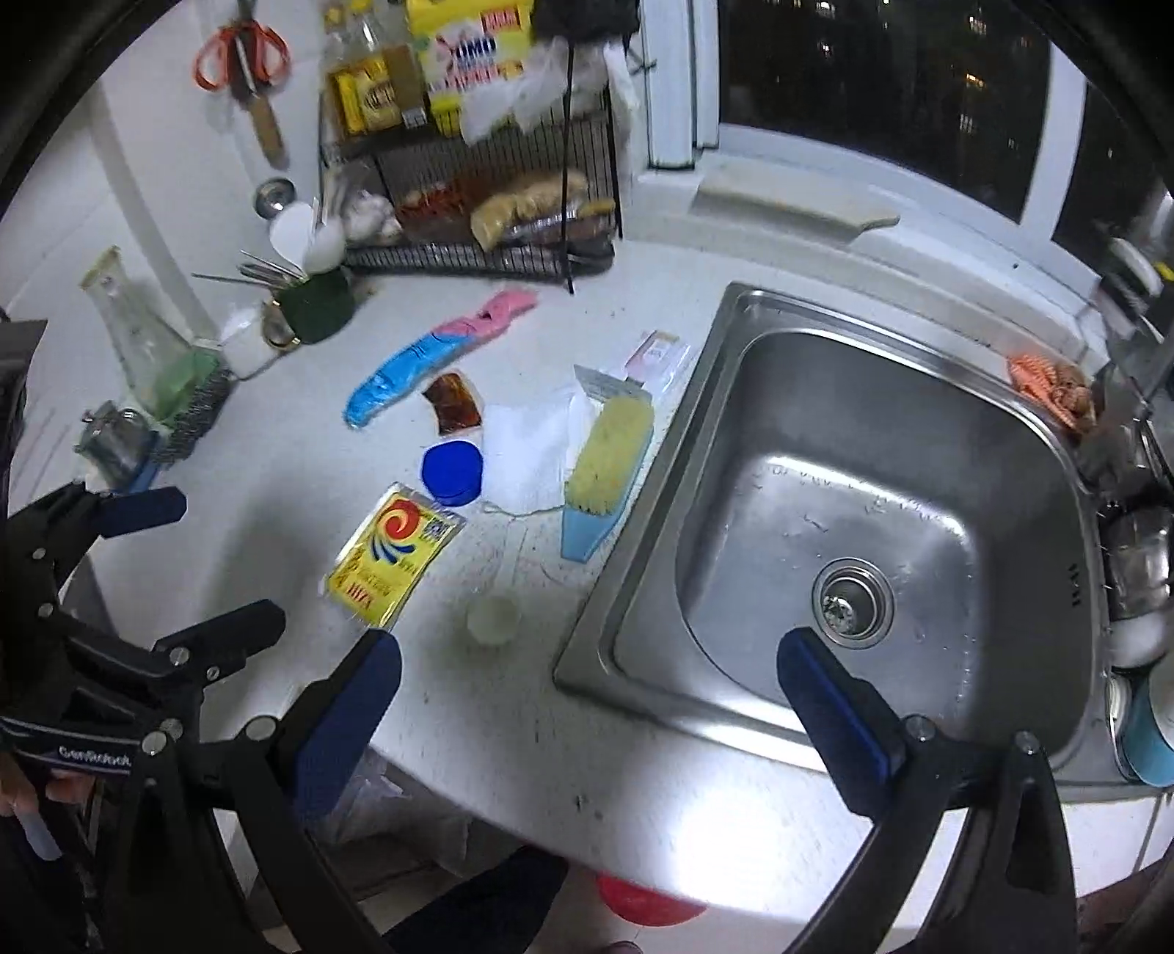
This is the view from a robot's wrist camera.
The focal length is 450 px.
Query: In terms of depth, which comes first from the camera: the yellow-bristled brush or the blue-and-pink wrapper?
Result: Closer: the yellow-bristled brush
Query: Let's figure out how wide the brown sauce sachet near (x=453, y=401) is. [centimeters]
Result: About 3.6 cm.
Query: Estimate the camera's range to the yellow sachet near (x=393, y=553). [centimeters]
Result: Roughly 27.1 cm.
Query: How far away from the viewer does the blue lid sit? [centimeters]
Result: It's about 28.7 cm away.
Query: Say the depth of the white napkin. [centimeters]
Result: The depth is 30.7 cm.
